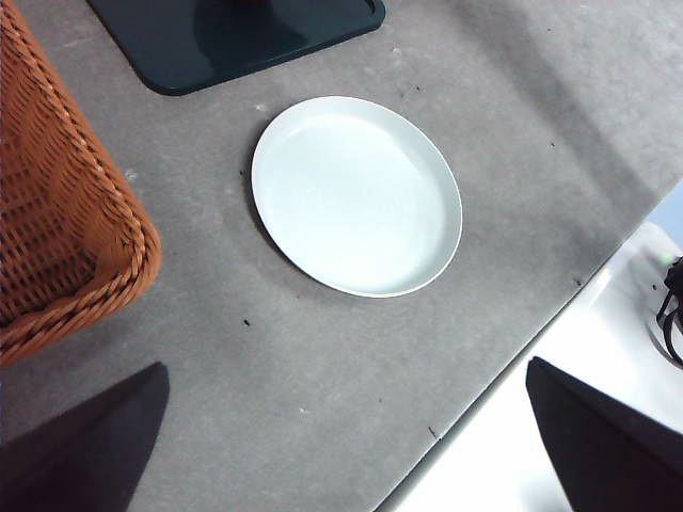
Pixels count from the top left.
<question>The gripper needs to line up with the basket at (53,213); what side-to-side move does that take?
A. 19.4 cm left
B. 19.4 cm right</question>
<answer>A. 19.4 cm left</answer>
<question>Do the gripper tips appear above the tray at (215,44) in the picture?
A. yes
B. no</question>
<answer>B. no</answer>
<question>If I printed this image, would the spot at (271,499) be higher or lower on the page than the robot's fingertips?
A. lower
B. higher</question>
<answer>A. lower</answer>
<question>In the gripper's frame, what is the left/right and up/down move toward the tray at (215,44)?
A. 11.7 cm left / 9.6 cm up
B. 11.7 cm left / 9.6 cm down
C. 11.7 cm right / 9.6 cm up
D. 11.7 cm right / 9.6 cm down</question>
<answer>A. 11.7 cm left / 9.6 cm up</answer>
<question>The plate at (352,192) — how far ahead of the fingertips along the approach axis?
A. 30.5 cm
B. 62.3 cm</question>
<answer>A. 30.5 cm</answer>
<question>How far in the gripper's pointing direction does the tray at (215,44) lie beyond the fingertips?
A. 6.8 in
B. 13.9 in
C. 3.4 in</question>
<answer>B. 13.9 in</answer>
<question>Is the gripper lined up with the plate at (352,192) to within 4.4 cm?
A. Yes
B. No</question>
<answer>A. Yes</answer>
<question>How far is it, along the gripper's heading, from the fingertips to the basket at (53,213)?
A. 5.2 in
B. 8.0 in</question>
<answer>B. 8.0 in</answer>
